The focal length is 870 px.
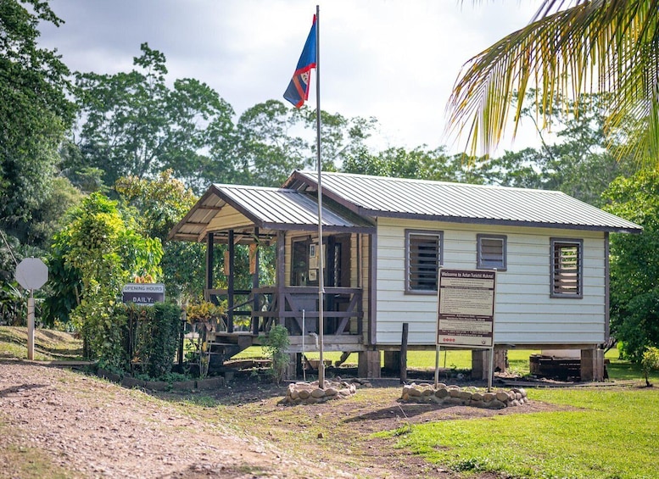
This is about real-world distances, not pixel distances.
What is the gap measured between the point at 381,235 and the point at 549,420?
7577 millimetres

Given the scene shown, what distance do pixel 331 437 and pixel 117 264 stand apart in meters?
8.04

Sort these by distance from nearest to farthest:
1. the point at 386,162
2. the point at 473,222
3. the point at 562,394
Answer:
the point at 562,394 < the point at 473,222 < the point at 386,162

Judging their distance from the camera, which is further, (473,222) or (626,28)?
(473,222)

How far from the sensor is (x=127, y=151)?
54938 millimetres

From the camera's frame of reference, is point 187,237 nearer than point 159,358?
No

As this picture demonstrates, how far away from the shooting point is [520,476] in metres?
8.88

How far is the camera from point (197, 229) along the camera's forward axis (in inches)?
858

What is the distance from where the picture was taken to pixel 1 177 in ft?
94.1

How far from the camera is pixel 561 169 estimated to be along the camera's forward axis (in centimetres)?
5406

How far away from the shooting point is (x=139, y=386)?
634 inches

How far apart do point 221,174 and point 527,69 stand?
4851 cm

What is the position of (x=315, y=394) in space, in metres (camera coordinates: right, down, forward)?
(-0.23, 2.58, 14.44)

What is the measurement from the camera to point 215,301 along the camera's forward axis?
21.2 meters

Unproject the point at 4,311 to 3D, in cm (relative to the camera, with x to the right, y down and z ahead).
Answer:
(-940, 209, 2514)

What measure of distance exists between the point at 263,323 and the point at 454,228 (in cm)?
486

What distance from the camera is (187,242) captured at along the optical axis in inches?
1186

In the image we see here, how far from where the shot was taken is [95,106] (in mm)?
54531

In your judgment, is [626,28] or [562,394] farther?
[562,394]

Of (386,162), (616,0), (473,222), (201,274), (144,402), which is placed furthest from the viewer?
(386,162)

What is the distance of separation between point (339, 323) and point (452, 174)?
104 feet

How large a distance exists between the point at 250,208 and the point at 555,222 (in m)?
7.53

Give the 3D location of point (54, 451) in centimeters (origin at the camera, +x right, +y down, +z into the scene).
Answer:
(-256, 197, 808)
